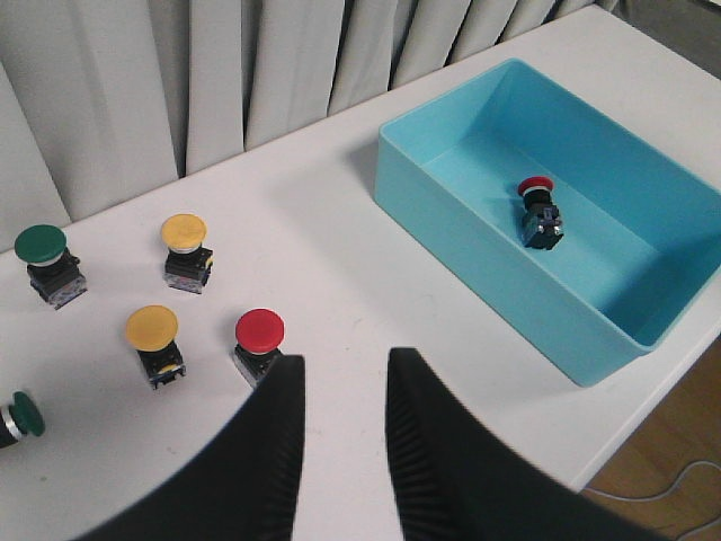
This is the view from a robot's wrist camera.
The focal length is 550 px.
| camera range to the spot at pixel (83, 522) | 40.8 cm |
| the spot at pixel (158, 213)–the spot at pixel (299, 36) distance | 23.4 cm |
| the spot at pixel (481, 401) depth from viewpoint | 50.8 cm |
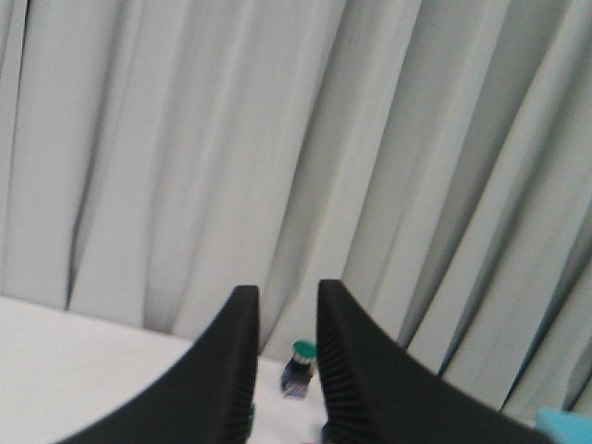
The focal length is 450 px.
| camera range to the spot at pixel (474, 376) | 75.2 cm |
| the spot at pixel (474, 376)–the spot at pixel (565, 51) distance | 51.2 cm |
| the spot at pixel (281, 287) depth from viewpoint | 71.2 cm |
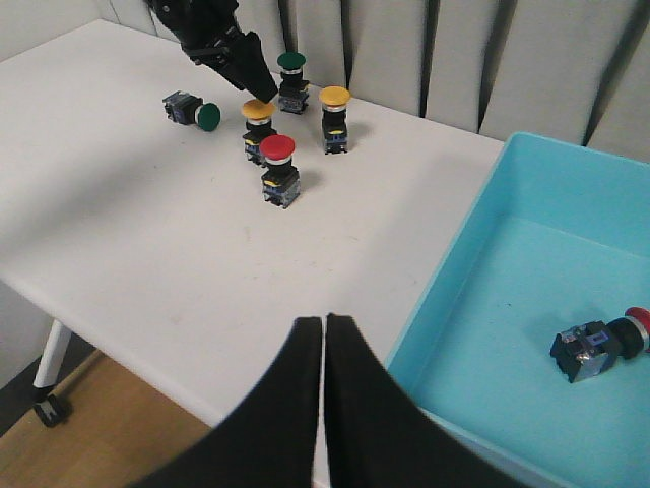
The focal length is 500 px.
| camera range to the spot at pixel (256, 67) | 52.1 cm |
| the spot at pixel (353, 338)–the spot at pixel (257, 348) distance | 36.8 cm |
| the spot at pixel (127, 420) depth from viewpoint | 113.4 cm |
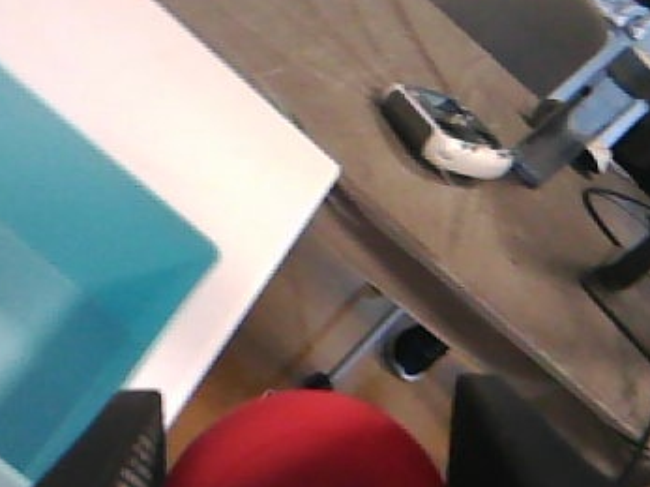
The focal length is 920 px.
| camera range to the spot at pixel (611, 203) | 162.4 cm |
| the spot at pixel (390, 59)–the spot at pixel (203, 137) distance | 57.1 cm |
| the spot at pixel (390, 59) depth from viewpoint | 141.0 cm |
